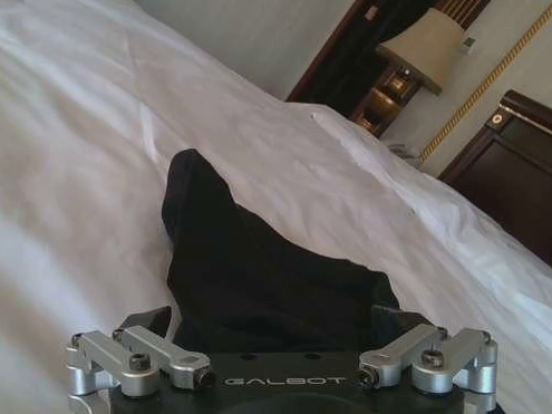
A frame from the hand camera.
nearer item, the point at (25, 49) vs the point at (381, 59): point at (25, 49)
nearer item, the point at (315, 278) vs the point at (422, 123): point at (315, 278)
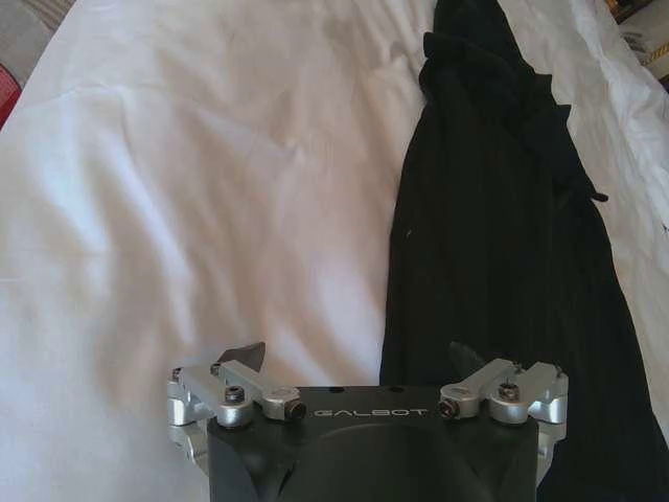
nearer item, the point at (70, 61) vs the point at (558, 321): point at (70, 61)
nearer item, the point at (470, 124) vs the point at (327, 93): point at (327, 93)
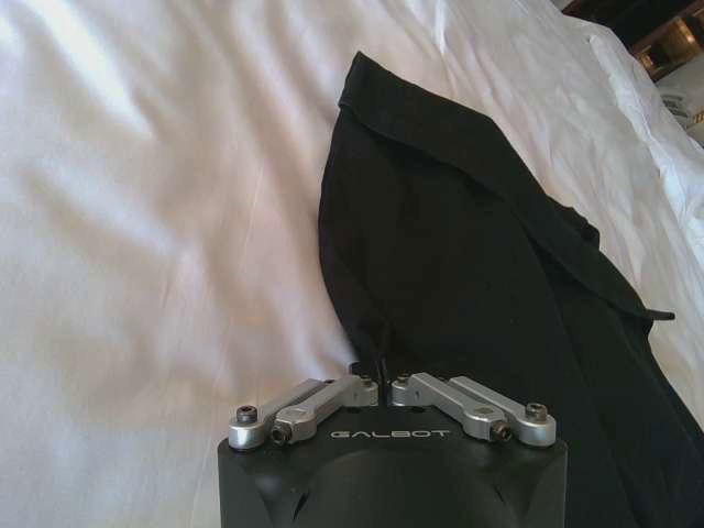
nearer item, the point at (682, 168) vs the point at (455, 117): point at (455, 117)
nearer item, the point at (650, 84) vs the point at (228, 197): point at (228, 197)
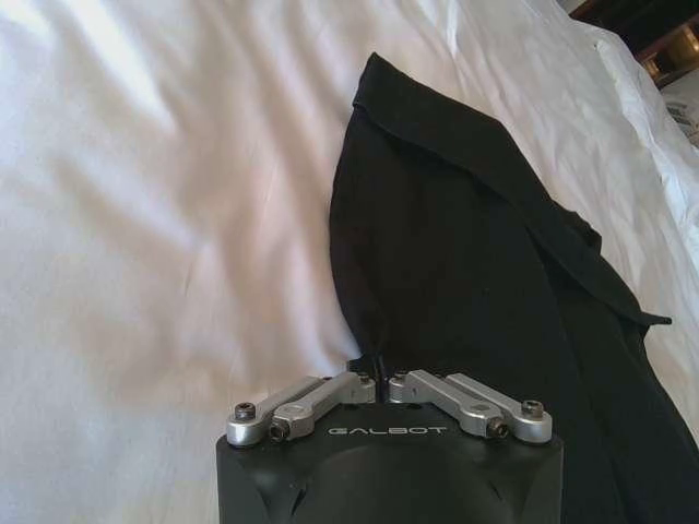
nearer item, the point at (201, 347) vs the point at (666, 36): point at (201, 347)
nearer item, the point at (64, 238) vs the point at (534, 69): point at (64, 238)
